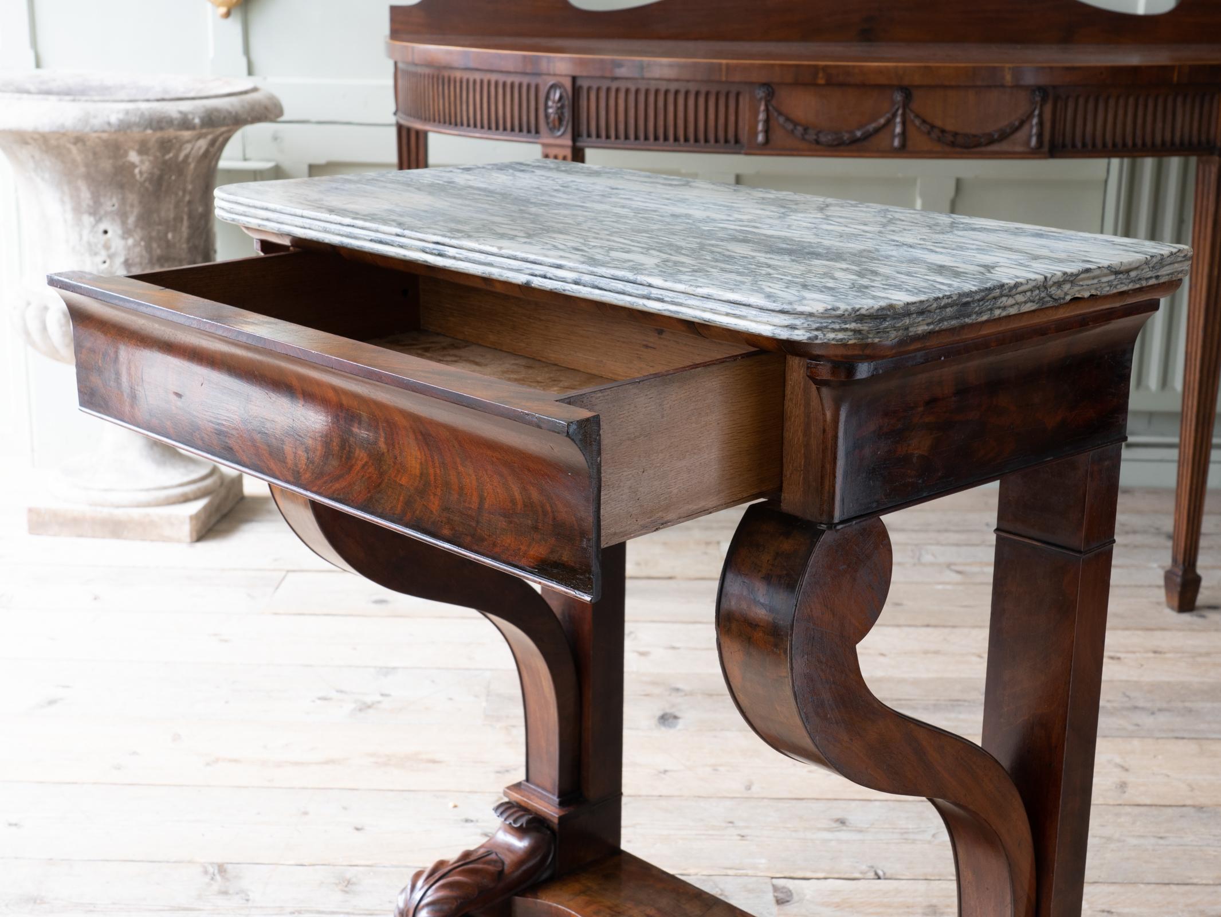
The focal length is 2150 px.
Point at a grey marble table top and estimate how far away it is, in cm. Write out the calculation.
Location: (707, 248)
Opposite edges: (216, 204), (1176, 277)
Apparent span = sqrt((1176 - 216)^2 + (277 - 204)^2) = 963 px
Physical span ≈ 84.1 cm
Depth = focal length * physical span / apparent span = 2150 * 84.1 / 963 = 187.8 cm
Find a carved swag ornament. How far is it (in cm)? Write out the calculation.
Location: (899, 125)
Opposite edges: (760, 122), (1040, 127)
Apparent span = sqrt((1040 - 760)^2 + (127 - 122)^2) = 280 px
Physical span ≈ 41.6 cm
Depth = focal length * physical span / apparent span = 2150 * 41.6 / 280 = 319.4 cm
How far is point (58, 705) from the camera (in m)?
3.16
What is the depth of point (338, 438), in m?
1.79
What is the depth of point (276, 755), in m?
2.99
